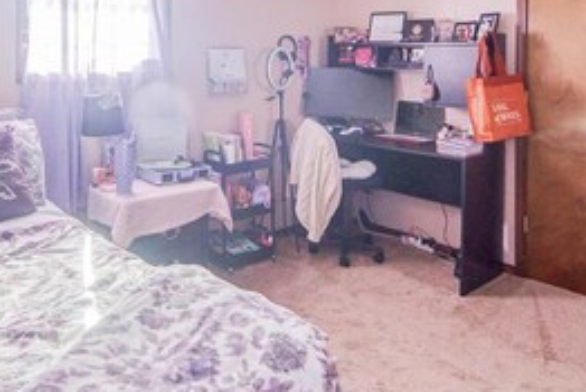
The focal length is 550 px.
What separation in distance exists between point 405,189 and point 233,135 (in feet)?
4.44

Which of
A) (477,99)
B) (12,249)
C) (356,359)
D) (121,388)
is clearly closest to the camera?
(121,388)

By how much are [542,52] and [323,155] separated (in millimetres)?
1460

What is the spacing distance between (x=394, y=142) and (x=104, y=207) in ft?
6.15

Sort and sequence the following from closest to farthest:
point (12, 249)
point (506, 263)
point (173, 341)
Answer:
1. point (173, 341)
2. point (12, 249)
3. point (506, 263)

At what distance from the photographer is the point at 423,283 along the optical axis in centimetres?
354

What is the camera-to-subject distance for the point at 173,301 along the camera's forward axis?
126 centimetres

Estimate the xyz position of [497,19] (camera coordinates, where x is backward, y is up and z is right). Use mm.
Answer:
(-3463, 1151, 1279)

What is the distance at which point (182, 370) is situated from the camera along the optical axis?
1048 mm

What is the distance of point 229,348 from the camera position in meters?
1.15

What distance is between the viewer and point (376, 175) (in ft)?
13.4

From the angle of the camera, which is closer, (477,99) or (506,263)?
(477,99)

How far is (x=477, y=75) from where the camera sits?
339 cm

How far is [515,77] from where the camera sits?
3.32 m

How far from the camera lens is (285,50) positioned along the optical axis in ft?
12.5

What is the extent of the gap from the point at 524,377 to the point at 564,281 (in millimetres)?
1172

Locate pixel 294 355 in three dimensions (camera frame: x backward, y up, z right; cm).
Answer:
(-121, -31, -1)

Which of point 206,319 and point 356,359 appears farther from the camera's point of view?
point 356,359

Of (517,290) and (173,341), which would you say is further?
(517,290)

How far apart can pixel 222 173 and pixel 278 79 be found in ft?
3.10

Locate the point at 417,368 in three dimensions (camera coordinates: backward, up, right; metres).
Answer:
(-2.63, -0.70, 0.51)

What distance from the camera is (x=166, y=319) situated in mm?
1193

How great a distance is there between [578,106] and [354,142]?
132 cm
